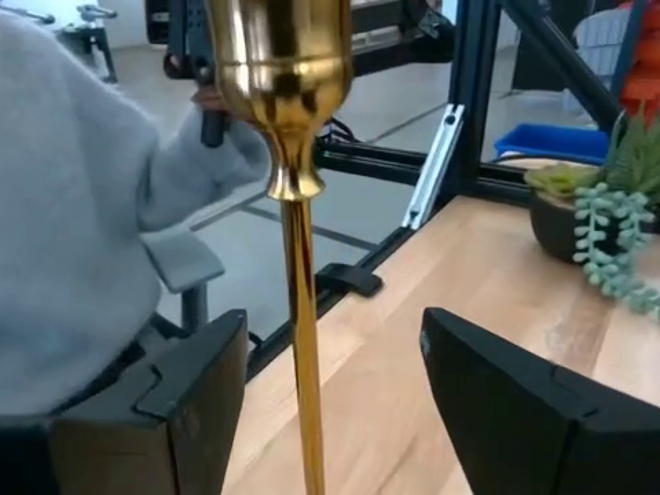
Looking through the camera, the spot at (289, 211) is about 87 mm away.
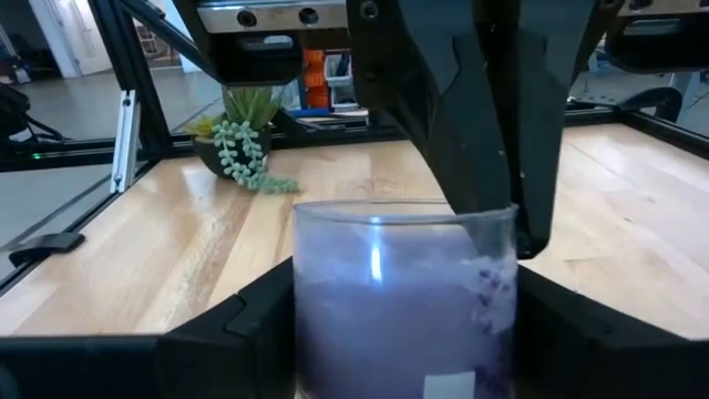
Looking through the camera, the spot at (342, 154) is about 532 mm away.
